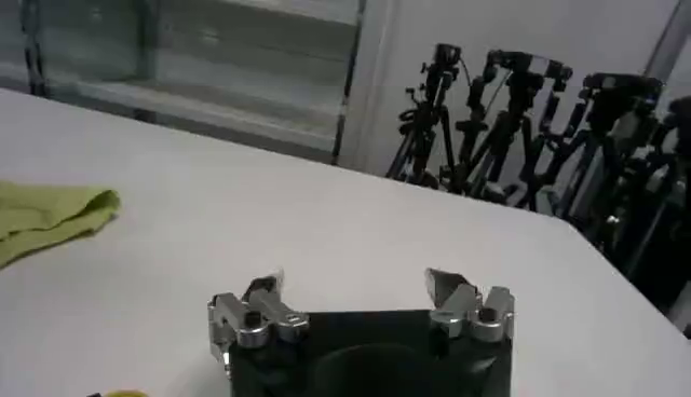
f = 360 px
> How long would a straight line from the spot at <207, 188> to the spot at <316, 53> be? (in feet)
Roughly 3.4 ft.
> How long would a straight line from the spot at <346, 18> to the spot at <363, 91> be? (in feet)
Roughly 1.2 ft.
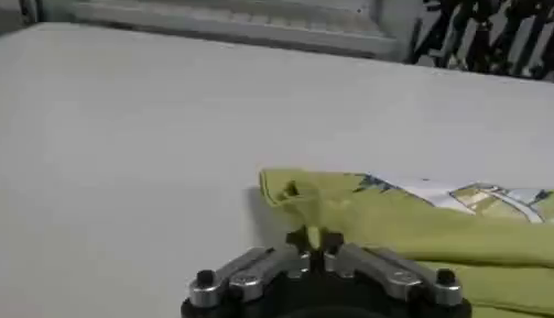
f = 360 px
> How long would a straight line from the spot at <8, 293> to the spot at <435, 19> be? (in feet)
Roughly 4.4 ft.
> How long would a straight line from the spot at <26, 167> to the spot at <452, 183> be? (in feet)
Roughly 1.1 ft.
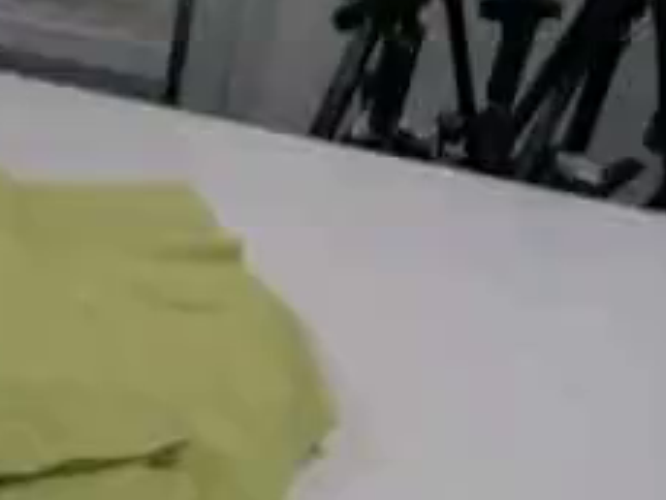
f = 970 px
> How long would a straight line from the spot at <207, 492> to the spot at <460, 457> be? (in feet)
Roughly 0.4 ft.
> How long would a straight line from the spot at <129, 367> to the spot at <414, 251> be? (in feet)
Roughly 0.8 ft.
